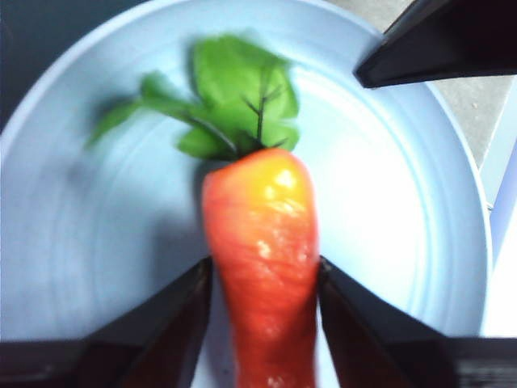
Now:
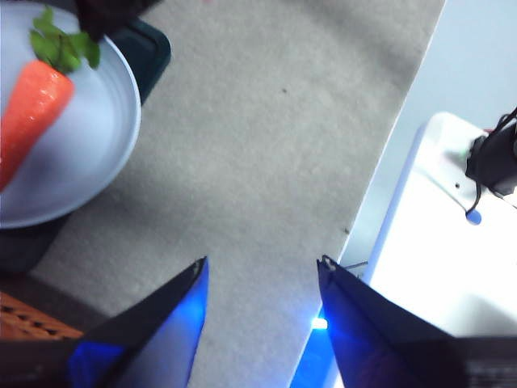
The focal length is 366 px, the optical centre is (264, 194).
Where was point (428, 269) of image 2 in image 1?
out of view
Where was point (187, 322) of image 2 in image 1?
on the gripper
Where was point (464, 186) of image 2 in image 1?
out of view
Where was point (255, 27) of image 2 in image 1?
out of view
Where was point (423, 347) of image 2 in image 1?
on the gripper
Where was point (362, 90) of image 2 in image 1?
hidden
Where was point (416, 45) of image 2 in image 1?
out of view
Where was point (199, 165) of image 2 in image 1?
hidden
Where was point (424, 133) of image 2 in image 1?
out of view
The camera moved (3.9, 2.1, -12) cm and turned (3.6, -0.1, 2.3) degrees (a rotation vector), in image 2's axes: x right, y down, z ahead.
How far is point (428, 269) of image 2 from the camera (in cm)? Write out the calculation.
In image 1: out of view, so can't triangulate
Depth by eye ~ 37.3 cm
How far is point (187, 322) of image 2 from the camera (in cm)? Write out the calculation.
In image 1: it moves with the camera, so can't triangulate
Depth by eye ~ 8.5 cm
